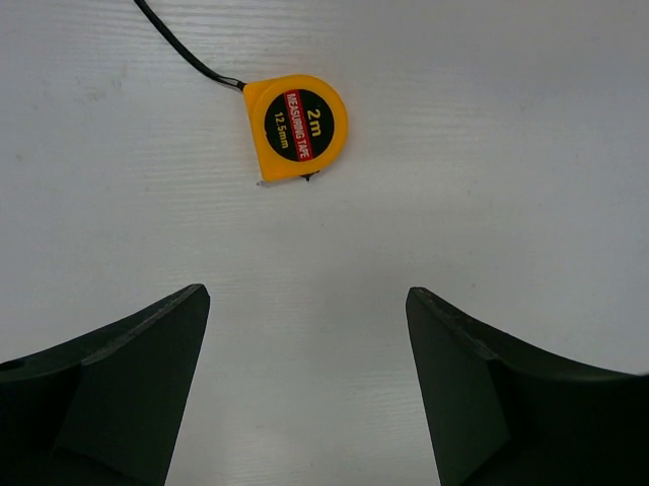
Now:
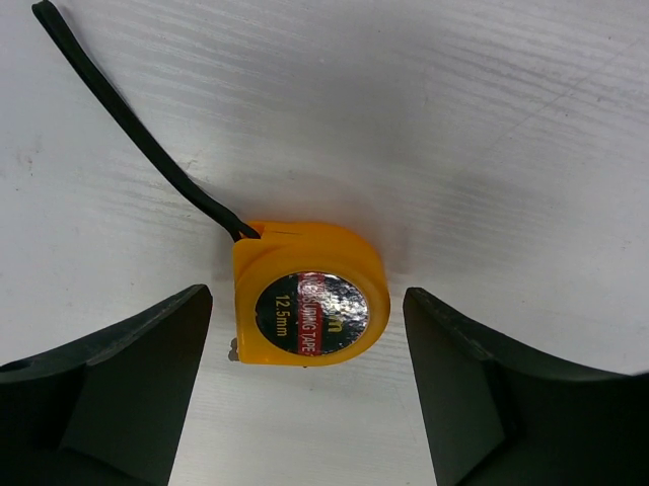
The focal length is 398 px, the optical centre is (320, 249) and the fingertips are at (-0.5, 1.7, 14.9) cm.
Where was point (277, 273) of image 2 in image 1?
[272, 97]
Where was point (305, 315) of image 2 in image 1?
[295, 126]
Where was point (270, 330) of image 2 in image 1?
[277, 144]
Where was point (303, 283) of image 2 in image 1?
[288, 99]
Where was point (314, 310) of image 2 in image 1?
[300, 120]
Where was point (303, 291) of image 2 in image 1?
[289, 106]
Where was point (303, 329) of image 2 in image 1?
[297, 138]
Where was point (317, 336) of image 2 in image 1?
[307, 142]
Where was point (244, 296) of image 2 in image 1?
[256, 122]
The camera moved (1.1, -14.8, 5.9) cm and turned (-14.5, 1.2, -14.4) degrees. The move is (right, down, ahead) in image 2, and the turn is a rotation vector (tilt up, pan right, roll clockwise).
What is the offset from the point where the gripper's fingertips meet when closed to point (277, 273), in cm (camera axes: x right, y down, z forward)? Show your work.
In image 1: (272, 97)
Lens distortion: small
Without the rotation = (272, 97) rotated by (14.5, -1.2, 14.4) degrees = (315, -43)
Shift in y = -43 − 273 = -316 px
Pixels from centre = -43 − 249 = -292 px
Depth = (focal length × move down − pixels from centre × move ahead) / shift = (398 × (-14.8) − (-292) × 5.9) / (-316) = (-5890.4 − (-1722.8)) / (-316) = -4167.6 / (-316) = 13.2 cm
Right of the camera = (x − centre x) × depth / focal length = (277 − 320) × 13.2 / 398 = -1.4 cm
Down from the camera = (y − centre y) × depth / focal length = (273 − 249) × 13.2 / 398 = 0.8 cm
From the fingertips = (right, down, depth) − fingertips = (-1.4, 0.8, 13.2) − (-0.5, 1.7, 14.9) = (-0.9, -0.9, -1.7) cm
Between the fingers? no
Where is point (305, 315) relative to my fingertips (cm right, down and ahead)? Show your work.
In image 1: (295, 126)
Lens distortion: small
Without the rotation = (295, 126) rotated by (14.5, -1.2, 14.4) degrees = (332, 0)
Shift in y = 0 − 315 = -315 px
Pixels from centre = 0 − 249 = -249 px
Depth = (focal length × move down − pixels from centre × move ahead) / shift = (398 × (-14.8) − (-249) × 5.9) / (-315) = (-5890.4 − (-1469.1)) / (-315) = -4421.3 / (-315) = 14.0 cm
Right of the camera = (x − centre x) × depth / focal length = (305 − 320) × 14.0 / 398 = -0.5 cm
Down from the camera = (y − centre y) × depth / focal length = (315 − 249) × 14.0 / 398 = 2.3 cm
From the fingertips = (right, down, depth) − fingertips = (-0.5, 2.3, 14.0) − (-0.5, 1.7, 14.9) = (0.0, 0.6, -0.9) cm
Between the fingers? yes
